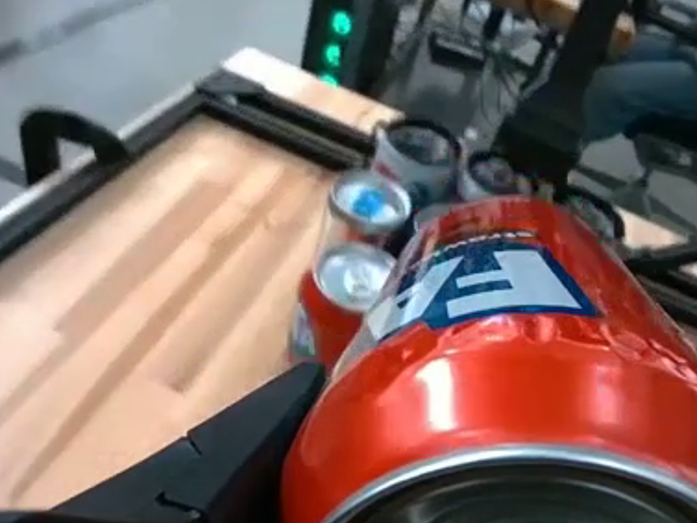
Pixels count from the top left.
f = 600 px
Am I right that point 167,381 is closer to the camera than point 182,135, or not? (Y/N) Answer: Y
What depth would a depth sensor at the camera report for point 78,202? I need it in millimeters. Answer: 583
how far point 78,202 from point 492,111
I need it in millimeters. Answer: 2290
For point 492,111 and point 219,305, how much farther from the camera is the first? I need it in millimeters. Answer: 2077
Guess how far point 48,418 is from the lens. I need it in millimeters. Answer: 430
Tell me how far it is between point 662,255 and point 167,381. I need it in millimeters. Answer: 508
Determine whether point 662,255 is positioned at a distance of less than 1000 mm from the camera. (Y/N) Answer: Y
